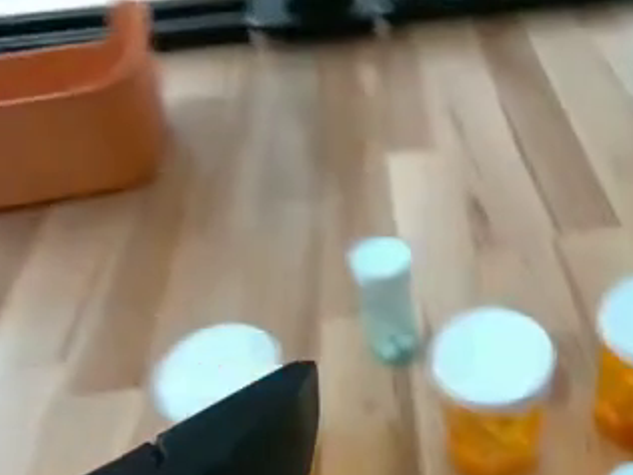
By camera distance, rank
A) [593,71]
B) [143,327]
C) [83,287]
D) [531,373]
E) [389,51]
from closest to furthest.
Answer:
[531,373], [143,327], [83,287], [593,71], [389,51]

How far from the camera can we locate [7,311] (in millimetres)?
395

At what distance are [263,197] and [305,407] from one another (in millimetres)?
343

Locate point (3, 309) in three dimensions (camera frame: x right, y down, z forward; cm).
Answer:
(-17.1, 4.1, 39.7)

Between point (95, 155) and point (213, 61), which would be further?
point (213, 61)

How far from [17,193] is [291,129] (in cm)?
18.0

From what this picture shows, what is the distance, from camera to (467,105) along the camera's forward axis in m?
0.477

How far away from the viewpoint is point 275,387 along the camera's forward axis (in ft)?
0.308

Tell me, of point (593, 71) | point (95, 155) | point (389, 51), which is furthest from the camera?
point (389, 51)

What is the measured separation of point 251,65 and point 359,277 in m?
0.346

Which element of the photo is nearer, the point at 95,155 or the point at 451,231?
the point at 451,231

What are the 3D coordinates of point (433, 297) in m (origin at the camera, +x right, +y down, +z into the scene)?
(0.062, 0.032, 0.340)

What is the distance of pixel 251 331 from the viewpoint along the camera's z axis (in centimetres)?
25.8

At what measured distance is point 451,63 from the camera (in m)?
0.530

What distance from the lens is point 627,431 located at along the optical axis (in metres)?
0.247

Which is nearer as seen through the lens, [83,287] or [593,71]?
[83,287]

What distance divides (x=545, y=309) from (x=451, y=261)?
0.062 m

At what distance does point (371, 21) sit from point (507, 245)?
0.990ft

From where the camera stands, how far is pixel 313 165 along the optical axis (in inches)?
17.85

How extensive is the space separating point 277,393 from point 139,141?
386 millimetres

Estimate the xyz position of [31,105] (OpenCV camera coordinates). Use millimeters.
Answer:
(-157, -74, 409)

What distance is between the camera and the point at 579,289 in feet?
1.059

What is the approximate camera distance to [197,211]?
0.436m
